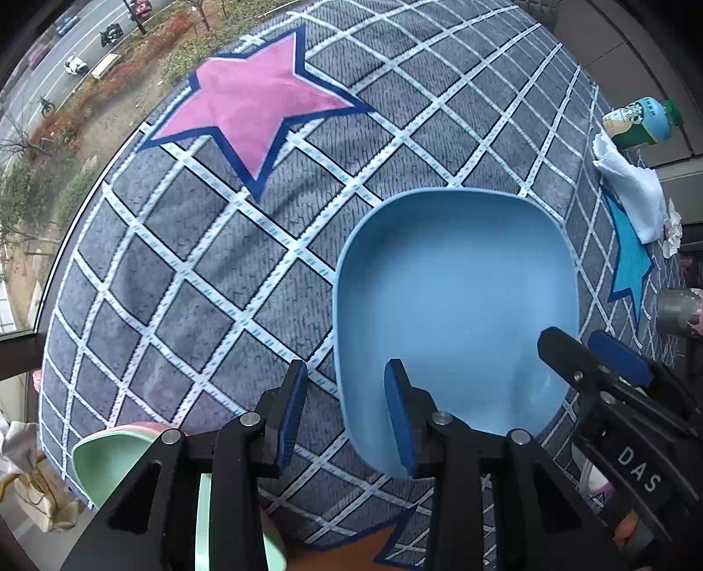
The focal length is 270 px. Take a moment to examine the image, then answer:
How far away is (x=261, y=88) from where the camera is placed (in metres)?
0.104

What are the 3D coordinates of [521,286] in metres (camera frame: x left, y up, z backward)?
(-0.095, 0.007, -0.123)

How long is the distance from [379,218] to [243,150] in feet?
0.241

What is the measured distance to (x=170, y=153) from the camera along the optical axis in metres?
0.100

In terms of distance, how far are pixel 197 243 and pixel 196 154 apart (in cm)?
4.5

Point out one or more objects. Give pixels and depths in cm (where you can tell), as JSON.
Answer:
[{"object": "green plate", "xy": [105, 457]}, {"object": "light blue square plate", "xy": [457, 307], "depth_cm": 12.3}]

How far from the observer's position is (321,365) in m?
0.122

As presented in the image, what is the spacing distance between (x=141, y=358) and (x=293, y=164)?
124 millimetres

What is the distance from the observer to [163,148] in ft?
0.326

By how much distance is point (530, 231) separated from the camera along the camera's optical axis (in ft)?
0.368

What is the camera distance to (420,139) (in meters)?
0.121

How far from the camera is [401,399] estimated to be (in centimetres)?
8.5

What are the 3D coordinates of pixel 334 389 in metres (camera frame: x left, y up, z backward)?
(0.005, -0.042, -0.124)

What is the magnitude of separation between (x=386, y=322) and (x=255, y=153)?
0.100 m

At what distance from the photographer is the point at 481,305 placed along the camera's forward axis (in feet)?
0.407
